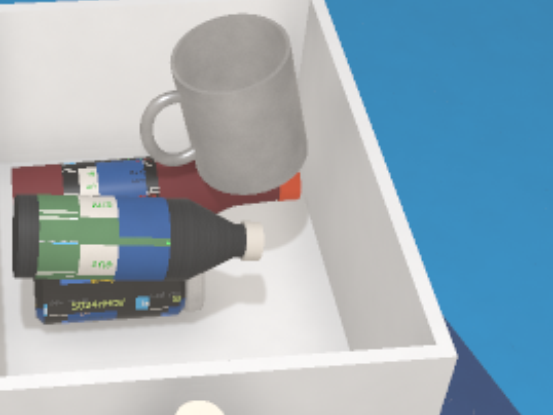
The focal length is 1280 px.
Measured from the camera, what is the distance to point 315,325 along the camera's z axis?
104.2 cm

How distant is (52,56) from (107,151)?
121 mm

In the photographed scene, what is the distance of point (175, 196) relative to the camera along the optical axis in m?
1.005

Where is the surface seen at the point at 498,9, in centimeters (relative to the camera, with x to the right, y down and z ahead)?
(42.1, -38.0, 252.6)

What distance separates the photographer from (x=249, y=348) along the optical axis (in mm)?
1018

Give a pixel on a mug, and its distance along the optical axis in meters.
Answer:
(243, 122), 0.934 meters

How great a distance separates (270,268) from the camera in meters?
1.083

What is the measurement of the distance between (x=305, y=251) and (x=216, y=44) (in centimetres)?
21.1

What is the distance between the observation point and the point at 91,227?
913 mm

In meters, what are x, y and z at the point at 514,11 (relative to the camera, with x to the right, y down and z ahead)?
(0.452, -0.375, 2.526)

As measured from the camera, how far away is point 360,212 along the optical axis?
0.972 m

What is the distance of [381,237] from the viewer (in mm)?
923

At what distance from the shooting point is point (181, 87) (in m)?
0.931
